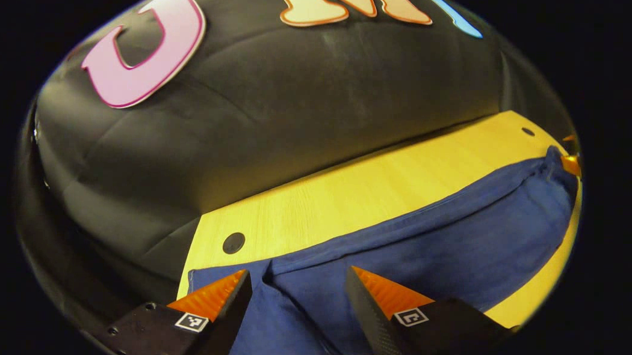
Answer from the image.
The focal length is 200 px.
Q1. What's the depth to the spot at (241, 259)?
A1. 10.3 inches

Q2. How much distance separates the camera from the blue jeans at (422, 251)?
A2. 7.8 inches

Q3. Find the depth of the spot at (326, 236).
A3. 10.2 inches

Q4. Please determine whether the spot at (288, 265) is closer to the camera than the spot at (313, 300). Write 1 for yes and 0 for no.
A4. 0

